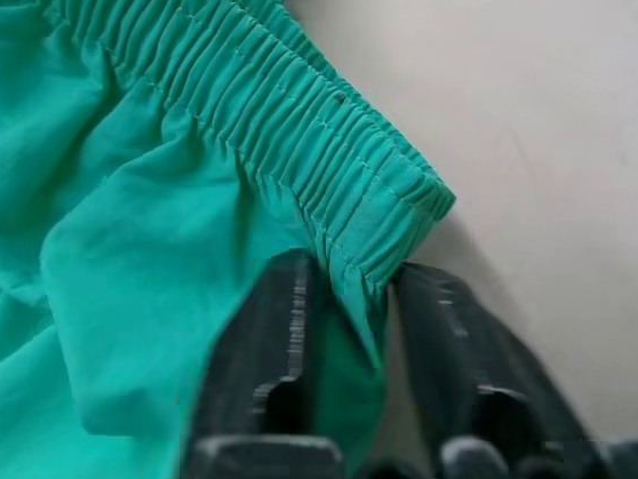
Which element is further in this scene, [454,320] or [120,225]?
[120,225]

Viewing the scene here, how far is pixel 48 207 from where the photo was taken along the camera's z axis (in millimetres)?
99

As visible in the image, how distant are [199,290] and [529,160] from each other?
95 mm

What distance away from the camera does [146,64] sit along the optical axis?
9.3 centimetres

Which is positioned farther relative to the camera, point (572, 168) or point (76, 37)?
point (572, 168)

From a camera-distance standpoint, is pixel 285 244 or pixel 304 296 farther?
pixel 285 244

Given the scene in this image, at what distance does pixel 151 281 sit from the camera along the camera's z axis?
0.09 metres

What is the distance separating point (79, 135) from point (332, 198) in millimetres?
57

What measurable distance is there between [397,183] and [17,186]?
0.259 feet

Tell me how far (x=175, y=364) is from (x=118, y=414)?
0.01 m

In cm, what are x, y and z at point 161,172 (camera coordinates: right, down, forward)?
(-3.3, -1.4, 9.6)

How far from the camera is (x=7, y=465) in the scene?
93mm

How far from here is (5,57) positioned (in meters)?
0.10

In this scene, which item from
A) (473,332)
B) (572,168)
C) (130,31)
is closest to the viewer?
(473,332)

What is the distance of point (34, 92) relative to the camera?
97 mm

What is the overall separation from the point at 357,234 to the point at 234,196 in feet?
0.09

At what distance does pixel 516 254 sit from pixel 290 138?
6.4 cm

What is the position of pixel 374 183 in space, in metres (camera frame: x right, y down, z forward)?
(0.011, -0.011, 0.088)

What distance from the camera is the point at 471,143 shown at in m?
0.13

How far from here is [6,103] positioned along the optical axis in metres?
0.10

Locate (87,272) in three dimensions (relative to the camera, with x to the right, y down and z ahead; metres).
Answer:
(-0.046, 0.007, 0.090)

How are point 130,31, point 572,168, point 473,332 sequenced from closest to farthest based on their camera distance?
point 473,332, point 130,31, point 572,168

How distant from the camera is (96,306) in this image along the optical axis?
3.48 inches
